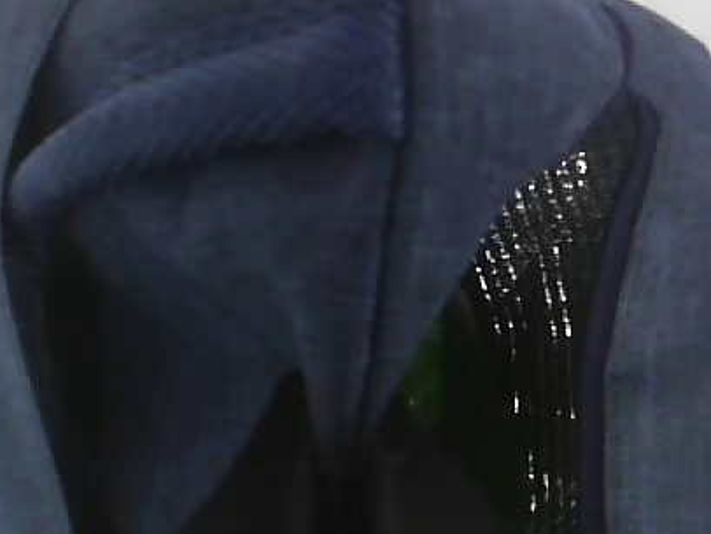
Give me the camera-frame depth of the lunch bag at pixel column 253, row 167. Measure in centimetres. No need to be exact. 11 centimetres or so.
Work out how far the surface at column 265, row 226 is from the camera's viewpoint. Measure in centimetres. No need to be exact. Approximately 11 centimetres.
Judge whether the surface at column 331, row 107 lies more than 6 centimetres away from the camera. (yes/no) yes
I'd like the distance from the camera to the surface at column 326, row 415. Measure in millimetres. I'd say 103 millimetres.
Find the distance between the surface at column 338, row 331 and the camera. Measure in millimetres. Close to 107 millimetres.
